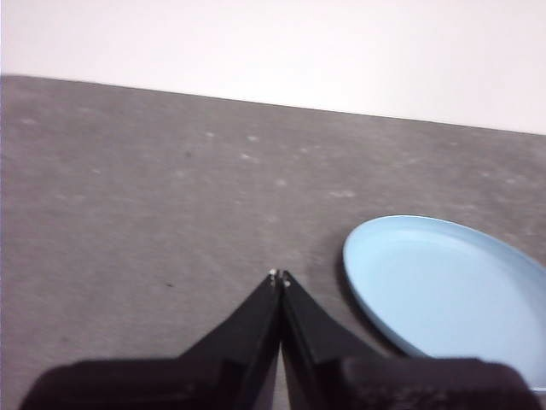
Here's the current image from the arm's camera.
Looking down the gripper's axis, the fingertips are behind the plate @ (448,299) by seventeen centimetres.
Lining the jaws up with the plate @ (448,299) requires a translation of fifteen centimetres right and twelve centimetres down.
